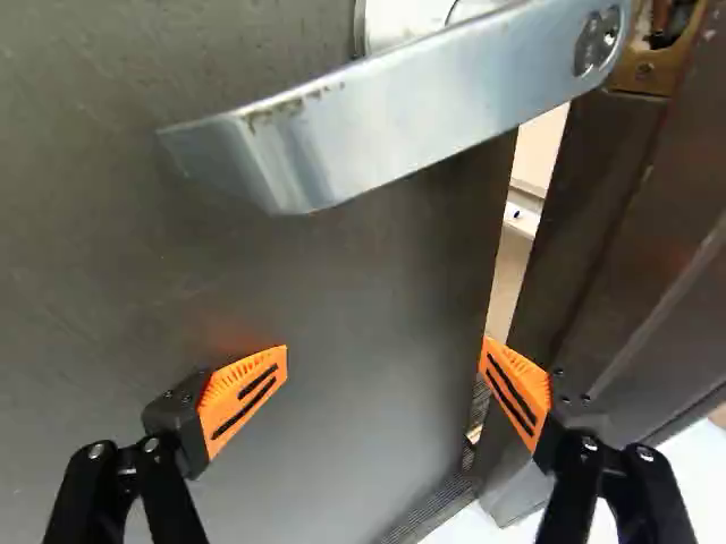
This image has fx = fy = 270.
true distance the point at x=590, y=461 to the point at x=174, y=439 (centimeters) = 15.5
the point at x=634, y=449 → the point at x=107, y=407 length (centimeters) = 28.2
the point at x=126, y=260 depth estimate (centimeters) = 14.4
the point at x=107, y=407 camera range (centimeters) = 17.0
estimated depth of the point at x=634, y=449 (centimeters) = 10.0
d_depth(the point at x=208, y=265, the point at x=590, y=461) (centimeters) = 4.9
